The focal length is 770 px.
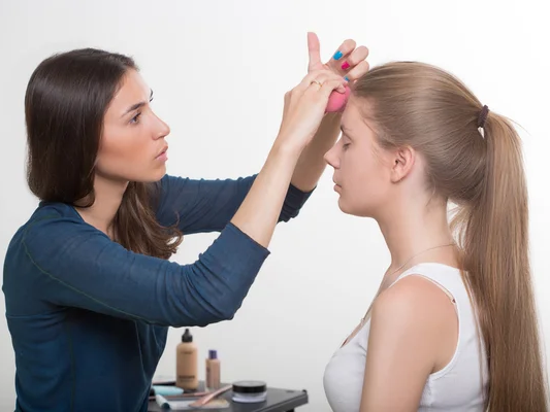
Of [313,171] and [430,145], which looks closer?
[430,145]

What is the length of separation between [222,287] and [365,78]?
0.47m

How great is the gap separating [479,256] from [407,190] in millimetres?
165

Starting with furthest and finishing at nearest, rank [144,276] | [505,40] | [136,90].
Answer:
[505,40]
[136,90]
[144,276]

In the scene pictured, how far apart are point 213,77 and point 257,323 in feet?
3.23

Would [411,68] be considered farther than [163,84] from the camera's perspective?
No

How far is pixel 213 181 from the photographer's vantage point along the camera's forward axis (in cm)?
173

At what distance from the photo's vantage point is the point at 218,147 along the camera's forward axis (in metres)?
3.05

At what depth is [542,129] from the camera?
285 centimetres

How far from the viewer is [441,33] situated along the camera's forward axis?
291 centimetres

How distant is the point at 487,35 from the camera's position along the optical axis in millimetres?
2890

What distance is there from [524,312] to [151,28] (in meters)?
2.20

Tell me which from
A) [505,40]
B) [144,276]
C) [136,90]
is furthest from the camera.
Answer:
[505,40]

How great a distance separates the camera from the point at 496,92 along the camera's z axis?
113 inches

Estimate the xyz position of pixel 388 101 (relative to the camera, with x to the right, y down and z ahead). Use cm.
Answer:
(19, -18, 132)

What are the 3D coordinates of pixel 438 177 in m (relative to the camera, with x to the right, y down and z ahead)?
(0.28, -0.05, 1.31)

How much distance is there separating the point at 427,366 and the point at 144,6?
232 centimetres

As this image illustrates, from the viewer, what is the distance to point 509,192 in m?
1.29

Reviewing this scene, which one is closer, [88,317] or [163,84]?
[88,317]

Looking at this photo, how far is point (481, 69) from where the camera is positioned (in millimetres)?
2888

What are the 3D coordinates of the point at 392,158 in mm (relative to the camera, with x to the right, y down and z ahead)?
(201, -82, 1318)

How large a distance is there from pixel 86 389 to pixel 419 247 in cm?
64

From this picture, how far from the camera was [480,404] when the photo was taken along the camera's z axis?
1.26m
